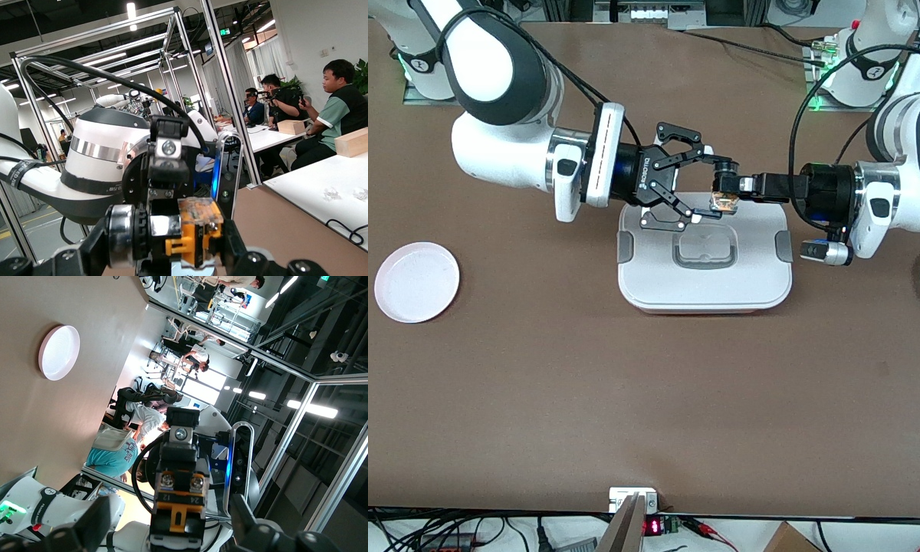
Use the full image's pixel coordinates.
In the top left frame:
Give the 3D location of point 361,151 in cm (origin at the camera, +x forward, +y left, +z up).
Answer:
(128.5, -92.3, -7.1)

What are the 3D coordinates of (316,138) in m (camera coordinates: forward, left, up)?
(2.215, -1.184, -0.006)

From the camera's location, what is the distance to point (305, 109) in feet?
7.895

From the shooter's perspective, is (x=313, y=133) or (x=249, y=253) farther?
(x=313, y=133)

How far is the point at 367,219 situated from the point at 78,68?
0.950 meters

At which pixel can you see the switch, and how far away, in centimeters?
[194, 232], 13.4 centimeters

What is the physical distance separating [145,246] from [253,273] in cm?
6.0

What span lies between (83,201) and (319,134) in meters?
2.315

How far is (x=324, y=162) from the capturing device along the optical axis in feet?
4.353

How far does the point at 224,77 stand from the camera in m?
1.228

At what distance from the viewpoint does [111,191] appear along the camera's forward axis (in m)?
0.288

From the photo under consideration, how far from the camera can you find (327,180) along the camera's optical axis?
112.7cm

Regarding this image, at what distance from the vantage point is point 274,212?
3.300 feet

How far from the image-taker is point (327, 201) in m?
0.959

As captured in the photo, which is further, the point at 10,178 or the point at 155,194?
the point at 10,178

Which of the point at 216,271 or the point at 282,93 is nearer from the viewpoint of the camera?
the point at 216,271

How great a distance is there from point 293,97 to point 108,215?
8.988 feet

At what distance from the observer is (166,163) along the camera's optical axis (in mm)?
156
